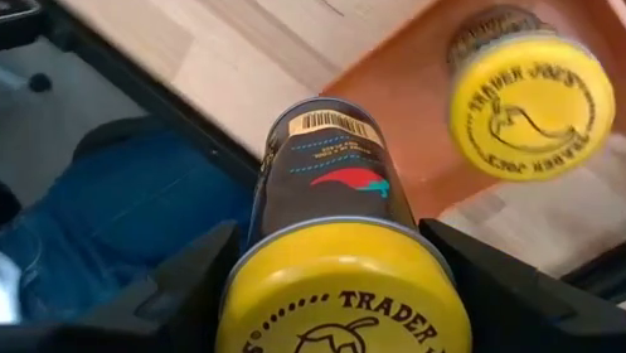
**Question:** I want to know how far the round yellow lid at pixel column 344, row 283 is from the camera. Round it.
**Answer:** About 7 centimetres

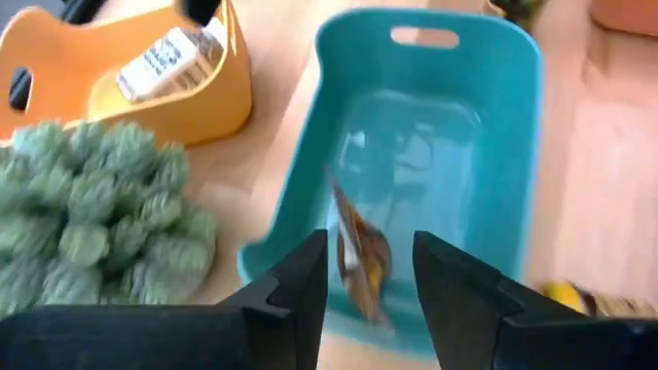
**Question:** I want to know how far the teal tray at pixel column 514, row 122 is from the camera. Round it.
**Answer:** About 22 centimetres

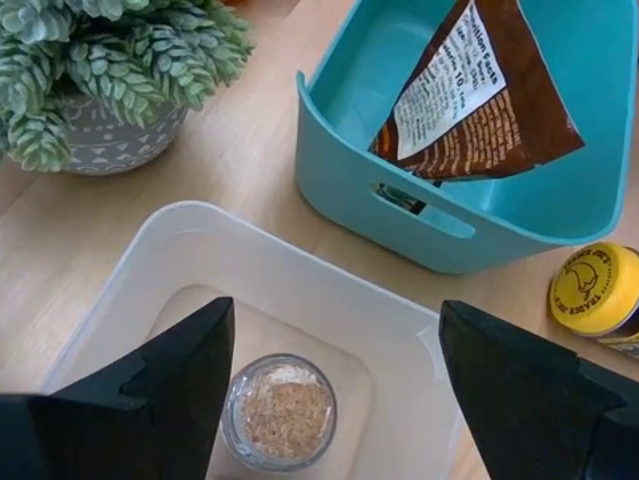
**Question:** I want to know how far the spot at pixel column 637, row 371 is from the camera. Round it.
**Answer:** About 26 centimetres

